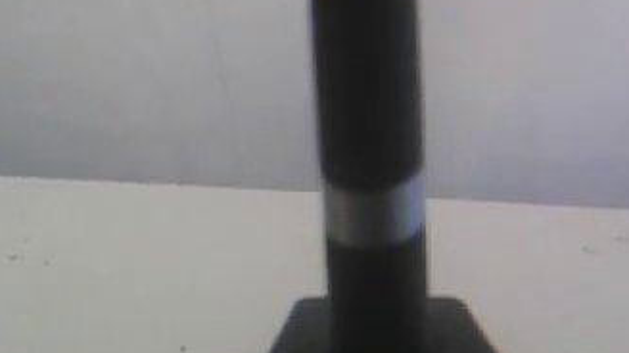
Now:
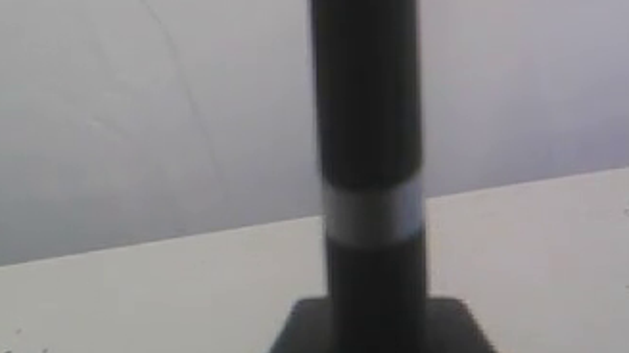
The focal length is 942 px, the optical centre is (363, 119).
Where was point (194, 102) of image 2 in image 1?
[223, 60]
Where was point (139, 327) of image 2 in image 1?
[129, 253]
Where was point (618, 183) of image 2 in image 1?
[587, 218]
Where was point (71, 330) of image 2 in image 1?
[70, 243]
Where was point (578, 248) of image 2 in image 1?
[533, 269]
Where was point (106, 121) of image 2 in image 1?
[141, 60]
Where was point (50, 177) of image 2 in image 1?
[81, 99]
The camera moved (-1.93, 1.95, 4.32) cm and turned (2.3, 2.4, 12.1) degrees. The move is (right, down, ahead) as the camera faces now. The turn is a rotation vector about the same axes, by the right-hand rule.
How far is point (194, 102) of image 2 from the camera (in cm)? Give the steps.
Same point in image 1: (223, 60)
Lens distortion: small
Corrected for the turn = (223, 60) rotated by (-2.3, -2.4, -12.1) degrees = (177, 132)
Shift in y = 132 - 102 = 30 px
Pixels from centre = 132 - 119 = 13 px
Depth = (focal length * move down - pixels from centre * move ahead) / shift = (942 * 1.95 - 13 * 4.32) / 30 = (1836.9 - 56.16) / 30 = 1780.74 / 30 = 59.4 cm
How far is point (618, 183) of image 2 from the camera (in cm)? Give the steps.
Same point in image 1: (587, 218)
Lens distortion: small
Corrected for the turn = (587, 218) rotated by (-2.3, -2.4, -12.1) degrees = (566, 210)
Shift in x = 566 - 618 = -52 px
Pixels from centre = 566 - 363 = 203 px
Depth = (focal length * move right - pixels from centre * move ahead) / shift = (942 * (-1.93) - 203 * 4.32) / (-52) = (-1818.06 - 876.96) / (-52) = -2695.02 / (-52) = 51.8 cm
